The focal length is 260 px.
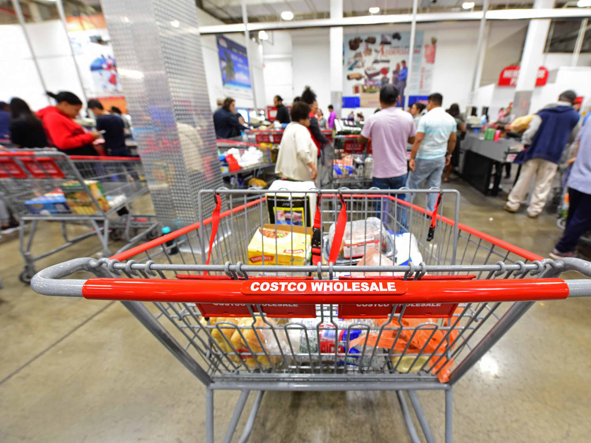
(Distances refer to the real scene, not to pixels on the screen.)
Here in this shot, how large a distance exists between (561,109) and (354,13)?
959cm

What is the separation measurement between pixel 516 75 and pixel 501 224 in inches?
384

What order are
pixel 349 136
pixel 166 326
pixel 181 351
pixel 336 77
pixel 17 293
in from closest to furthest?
1. pixel 181 351
2. pixel 166 326
3. pixel 17 293
4. pixel 349 136
5. pixel 336 77

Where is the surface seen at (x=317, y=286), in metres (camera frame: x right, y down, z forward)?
(0.05, 0.15, 0.62)

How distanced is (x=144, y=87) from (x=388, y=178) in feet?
8.83

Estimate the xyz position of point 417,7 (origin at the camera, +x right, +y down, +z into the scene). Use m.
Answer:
(4.23, -7.44, 9.11)

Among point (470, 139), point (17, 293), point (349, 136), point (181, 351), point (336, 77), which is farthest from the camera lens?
point (336, 77)

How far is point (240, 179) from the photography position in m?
5.05

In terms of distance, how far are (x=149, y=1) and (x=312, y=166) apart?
208 centimetres

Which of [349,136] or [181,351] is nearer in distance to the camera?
[181,351]

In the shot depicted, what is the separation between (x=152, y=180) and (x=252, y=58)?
1136cm

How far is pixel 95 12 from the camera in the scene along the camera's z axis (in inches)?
347

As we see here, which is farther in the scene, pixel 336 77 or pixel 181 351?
pixel 336 77

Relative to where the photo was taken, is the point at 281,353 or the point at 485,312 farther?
the point at 485,312

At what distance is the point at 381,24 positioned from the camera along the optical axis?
291 inches

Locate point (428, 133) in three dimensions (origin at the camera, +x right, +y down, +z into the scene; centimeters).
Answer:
(157, -104, 311)

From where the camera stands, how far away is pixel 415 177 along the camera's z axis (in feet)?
11.4

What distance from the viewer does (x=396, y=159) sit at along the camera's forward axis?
2865mm

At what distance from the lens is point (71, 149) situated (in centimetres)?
325

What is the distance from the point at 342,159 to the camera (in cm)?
393

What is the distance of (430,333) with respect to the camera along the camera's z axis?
36.4 inches

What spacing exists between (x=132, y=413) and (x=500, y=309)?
8.93 feet

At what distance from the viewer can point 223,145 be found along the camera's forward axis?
15.3 feet
